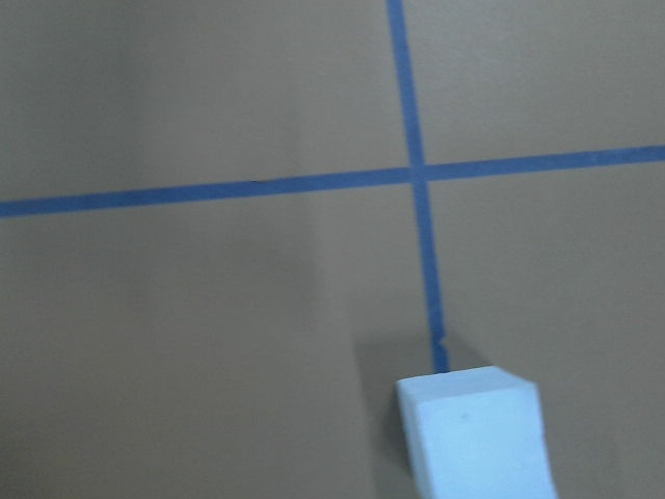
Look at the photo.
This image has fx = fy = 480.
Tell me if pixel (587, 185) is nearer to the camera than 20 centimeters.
No.
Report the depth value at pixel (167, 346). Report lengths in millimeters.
285 millimeters.
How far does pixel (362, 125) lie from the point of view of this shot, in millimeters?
292 millimeters.
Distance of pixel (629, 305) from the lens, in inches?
11.3 inches.
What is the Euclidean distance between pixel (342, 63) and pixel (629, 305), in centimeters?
22.5 centimeters.
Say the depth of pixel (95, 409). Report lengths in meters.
0.282 meters.
